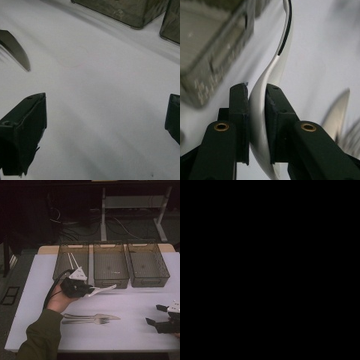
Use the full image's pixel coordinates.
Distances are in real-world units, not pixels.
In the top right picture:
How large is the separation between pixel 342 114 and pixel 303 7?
0.189m

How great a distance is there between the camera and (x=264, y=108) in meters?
0.096

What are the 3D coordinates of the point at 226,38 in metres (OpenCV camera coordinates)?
(-0.046, -0.054, 0.184)

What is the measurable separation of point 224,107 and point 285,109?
14.1 centimetres

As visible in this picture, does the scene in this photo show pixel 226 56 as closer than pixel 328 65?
Yes

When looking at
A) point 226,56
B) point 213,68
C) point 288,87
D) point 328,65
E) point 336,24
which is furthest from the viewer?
point 336,24

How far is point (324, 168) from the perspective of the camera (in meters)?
0.054

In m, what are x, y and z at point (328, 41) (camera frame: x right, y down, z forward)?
(0.084, -0.070, 0.278)

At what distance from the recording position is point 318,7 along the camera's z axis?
0.315 m

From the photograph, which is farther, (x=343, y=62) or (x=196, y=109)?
(x=343, y=62)

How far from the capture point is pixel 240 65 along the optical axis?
240 mm

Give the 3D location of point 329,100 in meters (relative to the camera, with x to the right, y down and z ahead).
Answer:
(0.069, 0.013, 0.230)

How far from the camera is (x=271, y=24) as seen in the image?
0.285 metres

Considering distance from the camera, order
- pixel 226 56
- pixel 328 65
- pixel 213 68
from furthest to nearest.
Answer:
pixel 328 65
pixel 226 56
pixel 213 68

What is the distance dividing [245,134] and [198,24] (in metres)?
0.252

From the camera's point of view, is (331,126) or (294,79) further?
(294,79)

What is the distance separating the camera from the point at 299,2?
1.045ft

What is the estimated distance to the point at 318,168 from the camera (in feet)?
0.180

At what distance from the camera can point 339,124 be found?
0.707ft

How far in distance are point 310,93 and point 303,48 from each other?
72 mm

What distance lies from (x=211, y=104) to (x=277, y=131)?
147mm

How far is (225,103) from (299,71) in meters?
0.106

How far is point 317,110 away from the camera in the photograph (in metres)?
0.221
